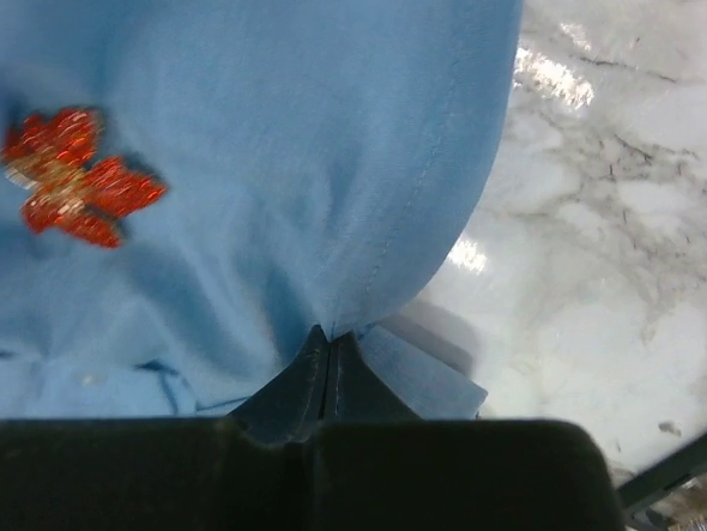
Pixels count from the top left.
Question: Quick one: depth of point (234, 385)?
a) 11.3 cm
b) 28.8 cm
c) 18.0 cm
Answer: c

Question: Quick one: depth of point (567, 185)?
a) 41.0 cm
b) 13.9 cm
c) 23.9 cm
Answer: b

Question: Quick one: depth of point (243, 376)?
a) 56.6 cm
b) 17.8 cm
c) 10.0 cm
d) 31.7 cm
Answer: b

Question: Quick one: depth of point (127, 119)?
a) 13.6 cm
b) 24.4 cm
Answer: a

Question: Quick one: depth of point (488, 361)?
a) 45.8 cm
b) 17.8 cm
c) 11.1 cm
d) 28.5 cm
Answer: b

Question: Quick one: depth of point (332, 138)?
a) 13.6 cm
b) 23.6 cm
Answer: a

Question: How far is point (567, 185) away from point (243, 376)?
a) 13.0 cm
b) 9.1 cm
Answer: a

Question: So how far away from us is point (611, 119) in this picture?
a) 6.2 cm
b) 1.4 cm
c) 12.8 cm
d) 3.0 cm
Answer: c

